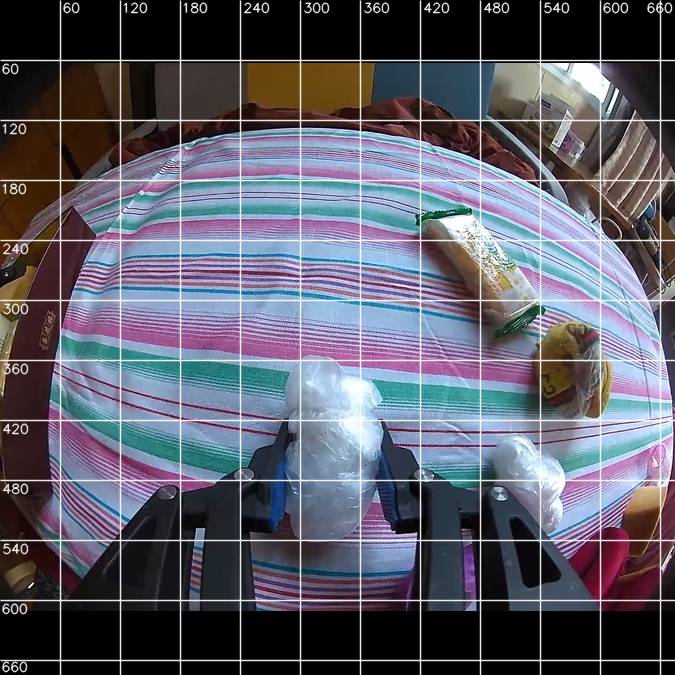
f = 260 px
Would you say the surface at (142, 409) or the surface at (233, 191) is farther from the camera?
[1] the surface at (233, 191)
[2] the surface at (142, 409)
[1]
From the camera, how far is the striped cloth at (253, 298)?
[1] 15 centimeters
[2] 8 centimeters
[1]
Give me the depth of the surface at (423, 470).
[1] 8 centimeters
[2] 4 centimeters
[1]
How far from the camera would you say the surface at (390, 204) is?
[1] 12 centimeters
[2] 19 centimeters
[2]
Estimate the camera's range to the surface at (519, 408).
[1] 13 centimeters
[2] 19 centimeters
[1]
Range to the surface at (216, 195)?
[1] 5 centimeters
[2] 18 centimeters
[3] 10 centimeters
[2]
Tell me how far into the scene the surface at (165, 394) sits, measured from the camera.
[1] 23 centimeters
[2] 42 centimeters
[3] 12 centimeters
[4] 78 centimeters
[3]
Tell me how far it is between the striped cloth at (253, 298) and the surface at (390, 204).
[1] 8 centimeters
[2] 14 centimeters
[2]
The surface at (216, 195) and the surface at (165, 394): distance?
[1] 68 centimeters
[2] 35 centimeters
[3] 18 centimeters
[3]
